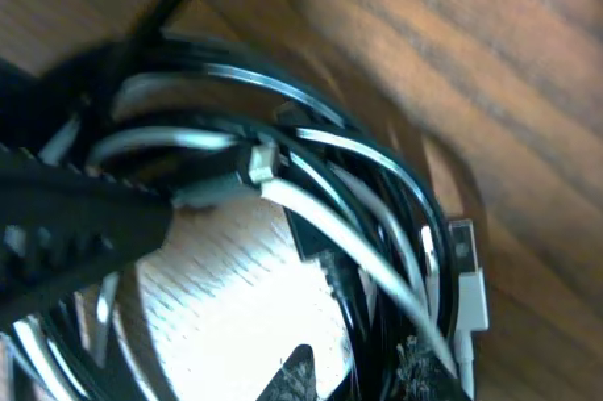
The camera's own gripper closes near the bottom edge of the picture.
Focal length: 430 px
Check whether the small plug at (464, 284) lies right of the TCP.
Yes
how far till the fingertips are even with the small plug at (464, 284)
Looks like 19 mm.
